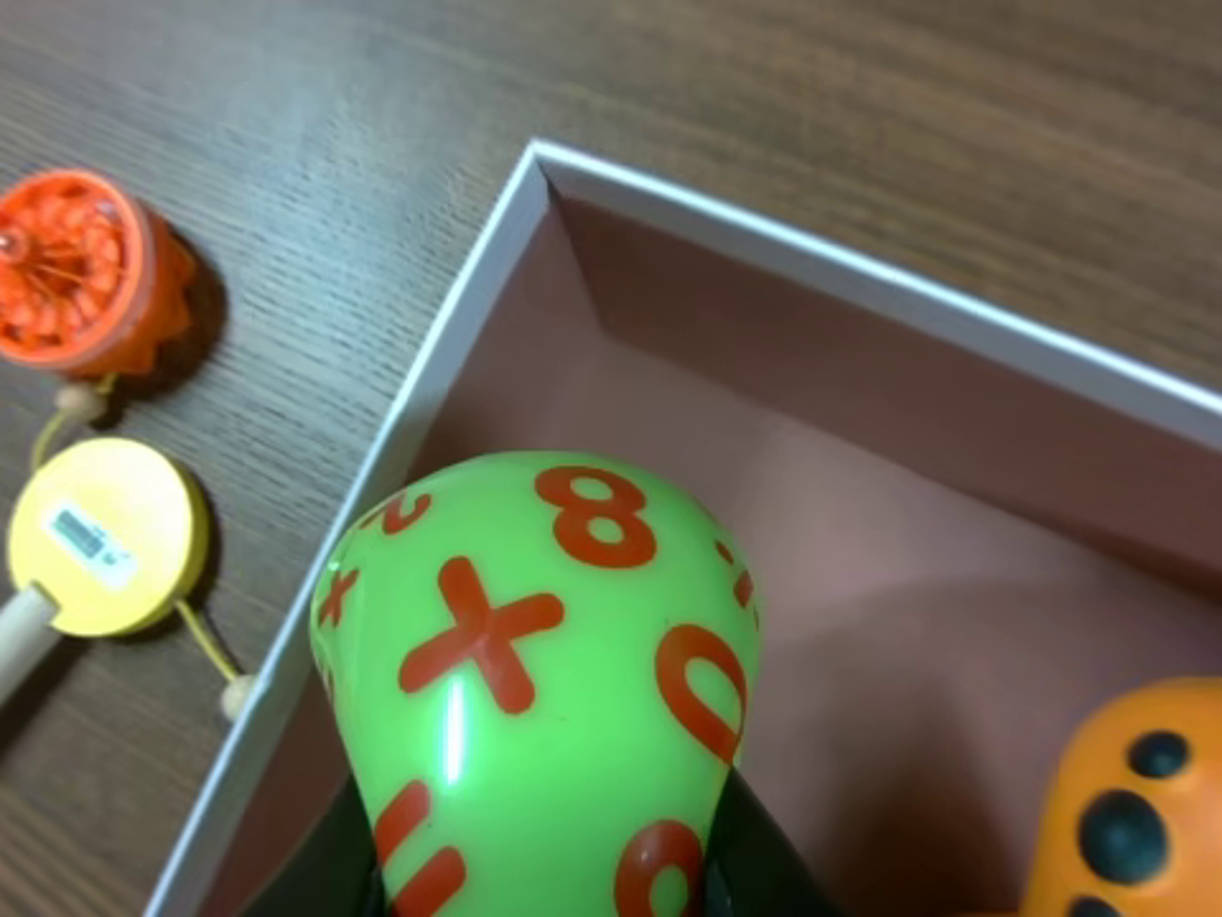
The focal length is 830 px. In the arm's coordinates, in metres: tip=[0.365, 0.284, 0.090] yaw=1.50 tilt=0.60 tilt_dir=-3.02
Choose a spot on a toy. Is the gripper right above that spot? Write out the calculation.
Toy: pixel (533, 610)
Spot straight below the gripper: (560, 759)
Offset right in the picture: about 0.001 m
Offset up in the picture: about 0.018 m
Picture right, in the arm's axes = (cos(yaw), sin(yaw)) = (cos(1.50), sin(1.50)) = (0.071, 0.997)
Picture up, in the arm's axes = (-sin(yaw), cos(yaw)) = (-0.997, 0.071)
Move = offset right * picture right + offset up * picture up = 0.001 * (0.071, 0.997) + 0.018 * (-0.997, 0.071) = (-0.018, 0.002) m
Target = tip + move = (0.365, 0.284) + (-0.018, 0.002) = (0.347, 0.286) m
Length of the move = sqrt((-0.018)^2 + 0.002^2) = 0.018 m
Lined up (within 0.02 m)? 0.018 < 0.02, so yes
